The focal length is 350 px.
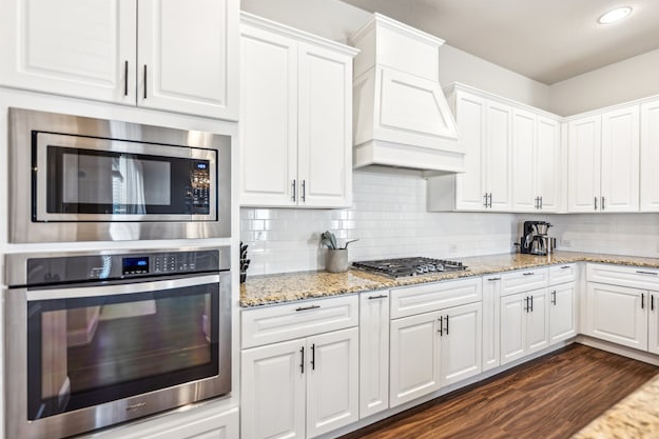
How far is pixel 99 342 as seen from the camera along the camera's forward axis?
141 centimetres

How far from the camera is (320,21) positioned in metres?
2.69

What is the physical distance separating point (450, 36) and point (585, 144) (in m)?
1.94

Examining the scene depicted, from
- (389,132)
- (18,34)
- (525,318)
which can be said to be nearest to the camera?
(18,34)

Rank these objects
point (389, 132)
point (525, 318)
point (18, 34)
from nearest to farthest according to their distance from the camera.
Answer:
point (18, 34)
point (389, 132)
point (525, 318)

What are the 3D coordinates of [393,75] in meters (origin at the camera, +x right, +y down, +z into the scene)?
(0.47, -1.06, 2.55)

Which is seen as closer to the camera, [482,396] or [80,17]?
[80,17]

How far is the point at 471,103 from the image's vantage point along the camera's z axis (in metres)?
3.17

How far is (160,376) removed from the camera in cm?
154

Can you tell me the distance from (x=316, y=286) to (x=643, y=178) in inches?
136

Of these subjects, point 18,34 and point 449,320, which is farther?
point 449,320

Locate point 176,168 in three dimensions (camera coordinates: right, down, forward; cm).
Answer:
(-69, -23, 157)

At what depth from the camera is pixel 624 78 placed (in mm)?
3737

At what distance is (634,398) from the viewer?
2.37 ft

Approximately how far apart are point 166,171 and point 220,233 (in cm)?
37

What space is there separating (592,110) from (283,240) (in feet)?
12.9

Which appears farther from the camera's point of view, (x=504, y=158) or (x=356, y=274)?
(x=504, y=158)

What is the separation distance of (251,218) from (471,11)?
2.45 m

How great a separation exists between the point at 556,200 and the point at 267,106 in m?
3.45

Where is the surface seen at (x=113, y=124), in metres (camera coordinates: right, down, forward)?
(-0.89, -0.39, 1.43)

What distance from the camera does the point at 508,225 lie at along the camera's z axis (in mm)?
3971

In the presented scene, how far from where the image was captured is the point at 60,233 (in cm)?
133

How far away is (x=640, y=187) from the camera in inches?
132
